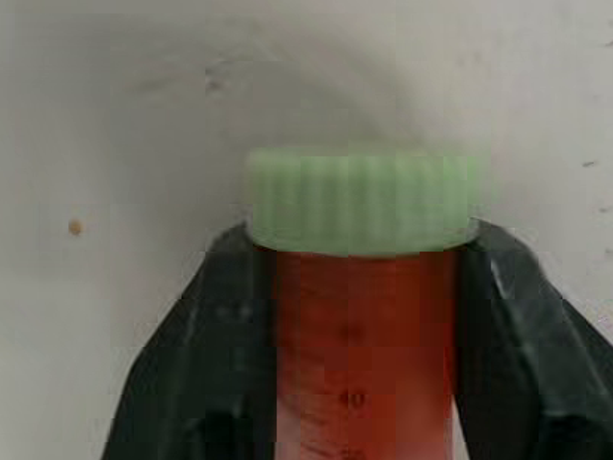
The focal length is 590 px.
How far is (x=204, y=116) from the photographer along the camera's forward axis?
9.8 centimetres

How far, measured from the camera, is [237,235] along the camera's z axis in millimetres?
92

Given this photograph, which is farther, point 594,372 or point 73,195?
point 73,195

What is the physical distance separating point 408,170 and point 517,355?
28 millimetres

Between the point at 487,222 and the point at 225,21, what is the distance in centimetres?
5.6

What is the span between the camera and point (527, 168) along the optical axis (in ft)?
0.331

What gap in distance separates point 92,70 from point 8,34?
1.6 cm

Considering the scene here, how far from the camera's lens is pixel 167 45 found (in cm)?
9.7

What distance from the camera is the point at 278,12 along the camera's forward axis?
96mm

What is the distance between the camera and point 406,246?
8.1 cm

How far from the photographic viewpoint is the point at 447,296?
0.087 meters

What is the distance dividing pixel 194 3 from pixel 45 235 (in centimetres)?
5.0

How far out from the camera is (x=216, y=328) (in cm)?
7.1

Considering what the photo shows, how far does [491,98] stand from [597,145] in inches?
0.83

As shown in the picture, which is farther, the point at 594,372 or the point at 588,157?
the point at 588,157

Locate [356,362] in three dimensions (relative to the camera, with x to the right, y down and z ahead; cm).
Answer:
(0.7, 1.9, 8.4)

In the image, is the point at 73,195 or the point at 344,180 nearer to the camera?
the point at 344,180

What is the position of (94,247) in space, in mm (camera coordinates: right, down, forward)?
(-38, 3, 107)

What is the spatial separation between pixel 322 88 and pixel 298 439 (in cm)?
5.6

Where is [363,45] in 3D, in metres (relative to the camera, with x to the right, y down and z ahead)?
(0.010, -0.031, 0.097)

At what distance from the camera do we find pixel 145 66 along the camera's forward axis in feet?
0.321
